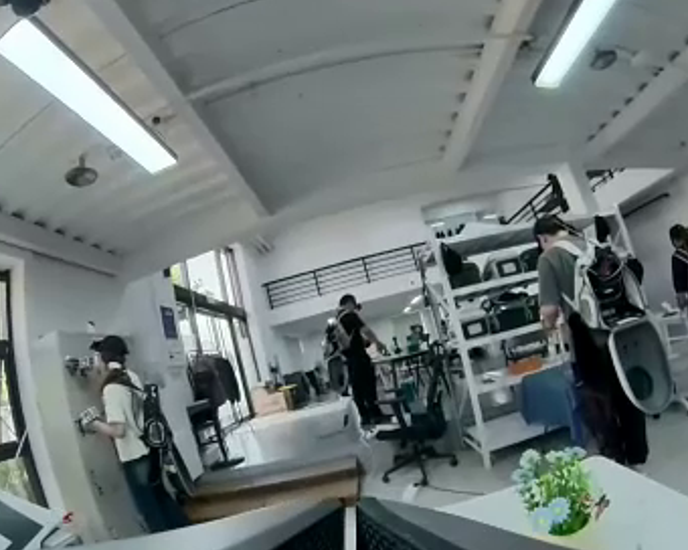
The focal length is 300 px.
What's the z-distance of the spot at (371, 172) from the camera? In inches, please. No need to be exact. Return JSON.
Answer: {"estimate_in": 121}
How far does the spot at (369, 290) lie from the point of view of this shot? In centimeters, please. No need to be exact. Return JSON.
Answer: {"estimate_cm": 514}
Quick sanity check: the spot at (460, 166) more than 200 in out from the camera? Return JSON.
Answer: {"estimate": false}
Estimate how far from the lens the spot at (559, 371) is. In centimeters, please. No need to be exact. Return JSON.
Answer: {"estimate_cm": 188}
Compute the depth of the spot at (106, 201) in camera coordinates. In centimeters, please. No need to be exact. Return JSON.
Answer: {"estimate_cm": 228}
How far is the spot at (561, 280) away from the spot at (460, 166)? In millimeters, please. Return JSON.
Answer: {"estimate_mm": 1961}
